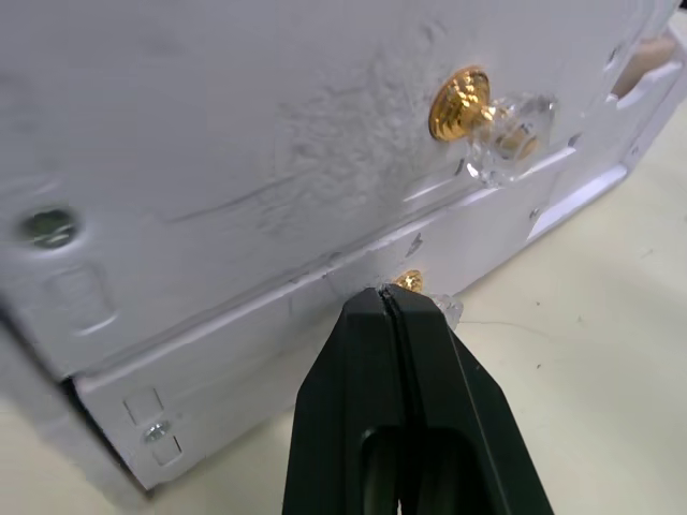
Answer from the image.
Which is the more distant of the surface at (208, 109) and the surface at (556, 353)? Answer in a sentence.
=> Of the surface at (208, 109) and the surface at (556, 353), the camera is farther from the surface at (556, 353).
Which is the more distant of the surface at (528, 247) and the surface at (432, 185)? Answer in a sentence.
=> Of the surface at (528, 247) and the surface at (432, 185), the camera is farther from the surface at (528, 247).
From where this photo was taken, how far away is the surface at (167, 330) in cm? No need to be exact. Answer in a sentence.
=> As far as I can tell, the surface at (167, 330) is 7 centimetres from the camera.
For this image, determine the depth of the surface at (402, 329). Answer in cm. No need to be exact. Answer in a sentence.
=> Along the camera's viewing axis, the surface at (402, 329) is 8 centimetres out.
please estimate depth for the surface at (317, 393)
Answer in cm. No need to be exact. Answer in a sentence.
=> From the viewpoint of this photo, the surface at (317, 393) is 7 centimetres away.
